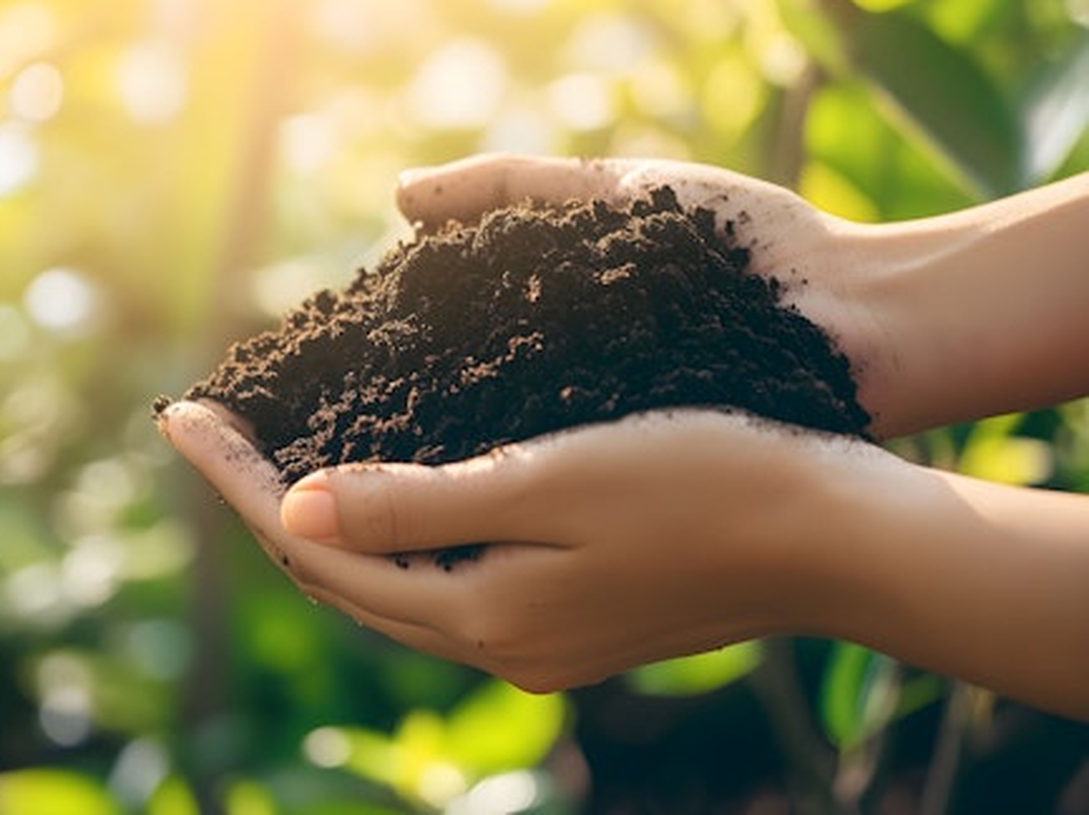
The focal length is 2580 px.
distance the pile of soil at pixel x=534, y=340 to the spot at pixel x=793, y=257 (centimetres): 8
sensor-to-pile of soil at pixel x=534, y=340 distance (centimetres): 61
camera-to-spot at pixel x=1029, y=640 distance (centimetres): 55
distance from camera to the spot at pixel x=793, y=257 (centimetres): 65
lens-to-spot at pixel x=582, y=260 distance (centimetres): 63
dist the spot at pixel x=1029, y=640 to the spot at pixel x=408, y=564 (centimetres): 14
